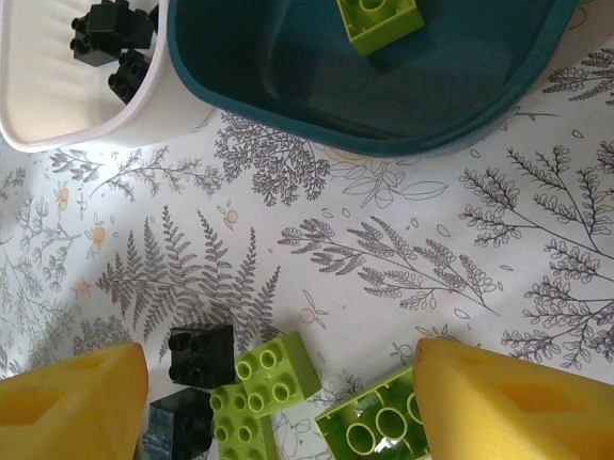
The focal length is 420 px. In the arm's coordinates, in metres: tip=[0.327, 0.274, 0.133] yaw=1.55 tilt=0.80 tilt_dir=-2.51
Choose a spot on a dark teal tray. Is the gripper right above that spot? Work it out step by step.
Dark teal tray: at (262, 49)
Where the gripper would land: (412, 314)
Gap right in the picture ≈ -0.070 m
Gap up in the picture ≈ 0.147 m
Picture right, in the arm's axes = (cos(yaw), sin(yaw)) = (cos(1.55), sin(1.55)) = (0.021, 1.000)
Picture up, in the arm's axes = (-sin(yaw), cos(yaw)) = (-1.000, 0.021)
Move = gap right × picture right + gap up × picture up = -0.070 × (0.021, 1.000) + 0.147 × (-1.000, 0.021) = (-0.148, -0.067) m
Target = tip + move = (0.327, 0.274) + (-0.148, -0.067) = (0.179, 0.207) m
Length of the move = √((-0.148)² + (-0.067)²) = 0.162 m
Lined up (within 0.02 m)? 0.162 ≥ 0.02, so no
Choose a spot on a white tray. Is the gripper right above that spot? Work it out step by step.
White tray: at (54, 99)
Where the gripper would land: (412, 314)
Gap right in the picture ≈ -0.241 m
Gap up in the picture ≈ 0.151 m
Picture right, in the arm's axes = (cos(yaw), sin(yaw)) = (cos(1.55), sin(1.55)) = (0.021, 1.000)
Picture up, in the arm's axes = (-sin(yaw), cos(yaw)) = (-1.000, 0.021)
Move = gap right × picture right + gap up × picture up = -0.241 × (0.021, 1.000) + 0.151 × (-1.000, 0.021) = (-0.156, -0.238) m
Target = tip + move = (0.327, 0.274) + (-0.156, -0.238) = (0.171, 0.036) m
Length of the move = √((-0.156)² + (-0.238)²) = 0.285 m
Lined up (within 0.02 m)? 0.285 ≥ 0.02, so no
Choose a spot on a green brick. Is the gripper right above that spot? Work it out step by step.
Green brick: at (278, 375)
Where the gripper would land: (412, 314)
Gap right in the picture ≈ -0.061 m
Gap up in the picture ≈ -0.029 m
Picture right, in the arm's axes = (cos(yaw), sin(yaw)) = (cos(1.55), sin(1.55)) = (0.021, 1.000)
Picture up, in the arm's axes = (-sin(yaw), cos(yaw)) = (-1.000, 0.021)
Move = gap right × picture right + gap up × picture up = -0.061 × (0.021, 1.000) + (-0.029) × (-1.000, 0.021) = (0.028, -0.062) m
Target = tip + move = (0.327, 0.274) + (0.028, -0.062) = (0.355, 0.212) m
Length of the move = √(0.028² + (-0.062)²) = 0.068 m
Lined up (within 0.02 m)? 0.068 ≥ 0.02, so no
